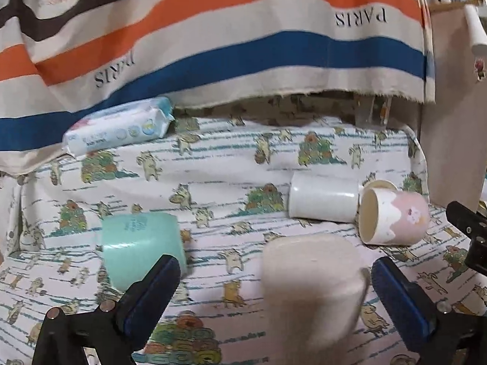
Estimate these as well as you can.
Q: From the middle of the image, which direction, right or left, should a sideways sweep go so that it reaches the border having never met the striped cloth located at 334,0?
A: Left
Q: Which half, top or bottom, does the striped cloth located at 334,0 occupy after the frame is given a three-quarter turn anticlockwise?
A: Bottom
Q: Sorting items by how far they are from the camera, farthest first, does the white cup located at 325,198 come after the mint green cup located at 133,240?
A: No
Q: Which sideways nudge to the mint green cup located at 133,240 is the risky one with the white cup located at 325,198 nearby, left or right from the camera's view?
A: Right
